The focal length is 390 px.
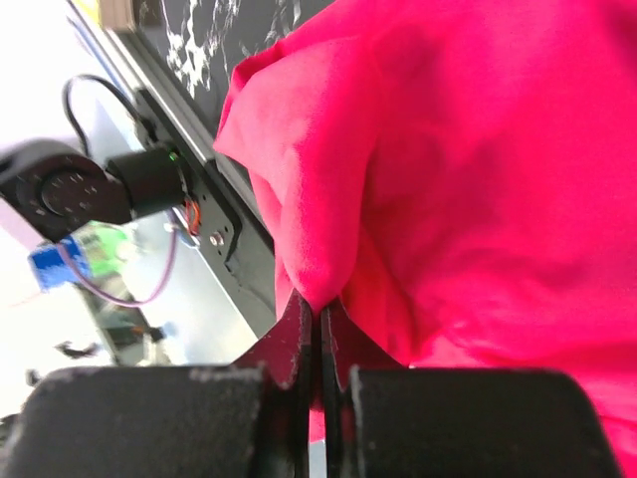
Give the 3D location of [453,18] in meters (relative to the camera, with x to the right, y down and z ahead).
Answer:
(0.047, -0.080, 0.138)

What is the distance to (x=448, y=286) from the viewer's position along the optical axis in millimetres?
173

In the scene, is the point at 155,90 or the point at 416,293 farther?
the point at 155,90

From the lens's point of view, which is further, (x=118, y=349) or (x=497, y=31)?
(x=118, y=349)

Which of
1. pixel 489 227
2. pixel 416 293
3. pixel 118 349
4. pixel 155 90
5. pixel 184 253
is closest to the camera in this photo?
pixel 489 227

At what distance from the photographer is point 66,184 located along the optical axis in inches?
11.94

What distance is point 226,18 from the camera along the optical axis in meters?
0.266

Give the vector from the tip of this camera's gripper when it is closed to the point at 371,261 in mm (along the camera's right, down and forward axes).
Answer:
(24, -11, 30)

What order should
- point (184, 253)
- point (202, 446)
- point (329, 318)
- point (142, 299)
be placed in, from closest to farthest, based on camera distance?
1. point (202, 446)
2. point (329, 318)
3. point (184, 253)
4. point (142, 299)

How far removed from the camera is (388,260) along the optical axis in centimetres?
18.7

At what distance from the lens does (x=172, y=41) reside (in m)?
0.331

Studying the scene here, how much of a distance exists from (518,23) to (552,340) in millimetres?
113

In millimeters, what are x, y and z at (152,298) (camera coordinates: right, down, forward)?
(-231, 75, 529)

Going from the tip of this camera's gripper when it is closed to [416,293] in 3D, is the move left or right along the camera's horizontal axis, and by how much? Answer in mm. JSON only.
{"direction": "right", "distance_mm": 46}

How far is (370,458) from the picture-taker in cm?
3.0

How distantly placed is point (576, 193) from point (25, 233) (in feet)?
1.174

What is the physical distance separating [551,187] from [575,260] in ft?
0.090

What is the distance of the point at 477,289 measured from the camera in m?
0.164

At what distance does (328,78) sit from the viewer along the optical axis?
13.6 centimetres

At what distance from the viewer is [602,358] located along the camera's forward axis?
0.452 feet

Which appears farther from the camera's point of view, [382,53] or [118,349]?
[118,349]

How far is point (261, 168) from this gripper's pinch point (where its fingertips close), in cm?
5.7

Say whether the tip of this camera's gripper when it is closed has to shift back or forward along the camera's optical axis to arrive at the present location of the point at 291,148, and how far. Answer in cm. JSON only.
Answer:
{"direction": "back", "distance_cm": 2.2}

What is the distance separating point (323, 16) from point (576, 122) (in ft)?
0.431

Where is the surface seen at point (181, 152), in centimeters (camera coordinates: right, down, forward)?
(-13.5, -8.7, 37.3)

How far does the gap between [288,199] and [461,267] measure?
0.085 metres

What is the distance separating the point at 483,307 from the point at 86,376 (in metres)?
0.159
